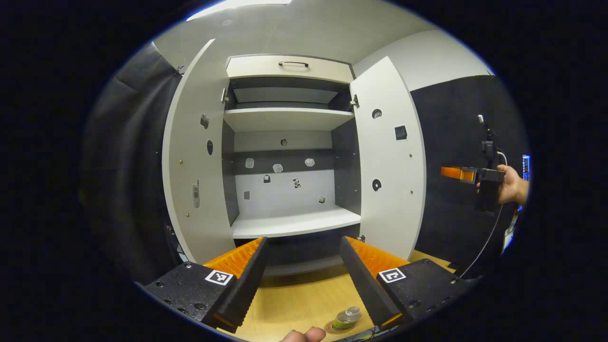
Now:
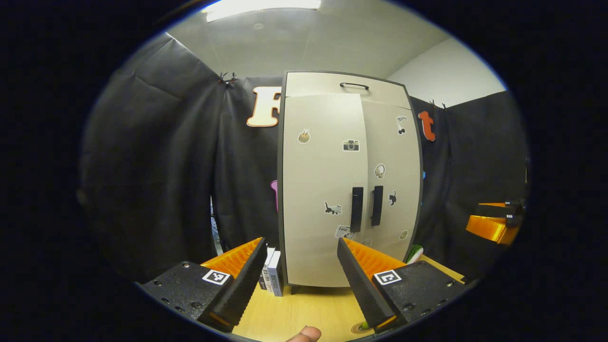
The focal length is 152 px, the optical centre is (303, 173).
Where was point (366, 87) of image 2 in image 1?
[306, 64]
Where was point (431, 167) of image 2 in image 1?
hidden
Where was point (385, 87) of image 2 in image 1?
[328, 65]
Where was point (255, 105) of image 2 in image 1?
hidden
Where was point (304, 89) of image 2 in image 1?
[244, 70]
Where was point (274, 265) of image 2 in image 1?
hidden
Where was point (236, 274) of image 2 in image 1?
on the gripper
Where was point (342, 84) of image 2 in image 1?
[280, 63]
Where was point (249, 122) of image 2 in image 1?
hidden
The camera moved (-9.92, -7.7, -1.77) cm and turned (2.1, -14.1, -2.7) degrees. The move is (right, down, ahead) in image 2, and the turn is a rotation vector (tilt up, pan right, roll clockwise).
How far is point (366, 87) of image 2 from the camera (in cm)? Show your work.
Same point in image 1: (306, 64)
Lens distortion: too large to triangulate
Estimated depth ~ 45.3 cm
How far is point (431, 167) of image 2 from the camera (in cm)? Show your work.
Same point in image 1: hidden, so can't triangulate
Estimated depth ~ 66.0 cm
